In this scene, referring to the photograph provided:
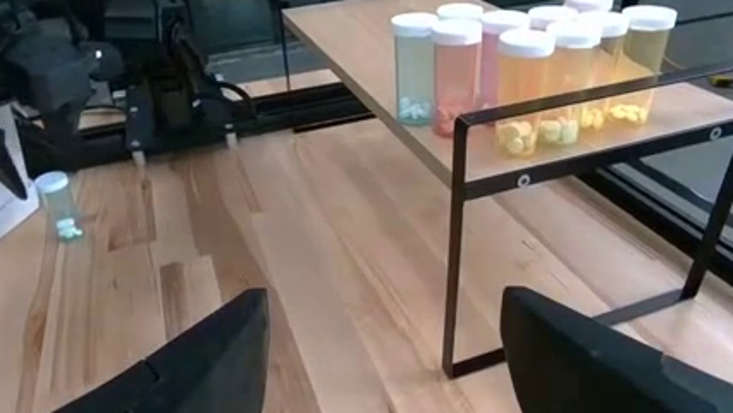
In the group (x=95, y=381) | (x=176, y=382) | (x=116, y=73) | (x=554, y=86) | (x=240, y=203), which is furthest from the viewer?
(x=240, y=203)

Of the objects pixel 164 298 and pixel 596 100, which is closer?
pixel 596 100

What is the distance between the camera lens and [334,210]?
1.738ft

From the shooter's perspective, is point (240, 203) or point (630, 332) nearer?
point (630, 332)

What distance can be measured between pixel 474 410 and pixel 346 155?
1.129 feet

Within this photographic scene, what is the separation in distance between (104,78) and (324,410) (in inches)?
11.47

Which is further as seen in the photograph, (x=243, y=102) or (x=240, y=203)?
(x=243, y=102)

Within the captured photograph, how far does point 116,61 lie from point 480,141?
0.974ft

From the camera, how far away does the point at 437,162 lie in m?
0.300

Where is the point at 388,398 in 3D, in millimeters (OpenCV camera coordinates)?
(13, 120, 347)

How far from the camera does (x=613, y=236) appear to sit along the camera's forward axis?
48.0 cm

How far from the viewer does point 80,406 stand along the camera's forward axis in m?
0.060

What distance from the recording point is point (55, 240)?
50.3 cm

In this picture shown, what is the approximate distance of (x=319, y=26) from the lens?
530mm

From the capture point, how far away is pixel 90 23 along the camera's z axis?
558mm

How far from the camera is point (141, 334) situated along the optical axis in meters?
0.399

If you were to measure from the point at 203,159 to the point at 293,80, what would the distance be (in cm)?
22.3

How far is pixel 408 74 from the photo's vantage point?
33.1 cm

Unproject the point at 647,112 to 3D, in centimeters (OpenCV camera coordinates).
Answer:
(16.3, -5.4, 33.0)

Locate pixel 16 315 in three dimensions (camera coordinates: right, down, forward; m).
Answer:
(-0.272, 0.085, 0.418)

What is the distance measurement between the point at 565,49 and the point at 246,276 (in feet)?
0.964

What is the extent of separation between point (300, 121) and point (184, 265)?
0.926ft

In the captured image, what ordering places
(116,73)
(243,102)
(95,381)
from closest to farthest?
(95,381), (116,73), (243,102)
